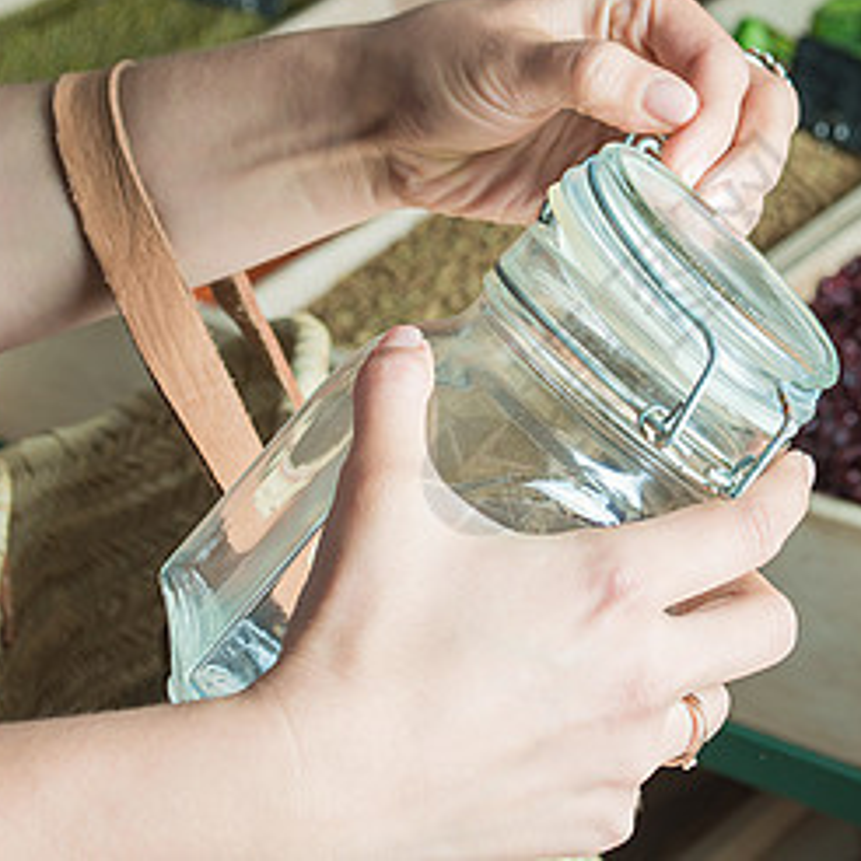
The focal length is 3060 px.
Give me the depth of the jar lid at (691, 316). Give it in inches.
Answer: 27.1 inches.
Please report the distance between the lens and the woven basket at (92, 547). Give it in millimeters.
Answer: 993 millimeters.
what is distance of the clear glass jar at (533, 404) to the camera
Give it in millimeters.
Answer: 721 millimeters.
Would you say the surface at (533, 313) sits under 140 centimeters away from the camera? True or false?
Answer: True.
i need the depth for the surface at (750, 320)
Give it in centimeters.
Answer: 69.5 centimeters.
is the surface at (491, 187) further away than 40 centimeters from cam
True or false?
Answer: True.
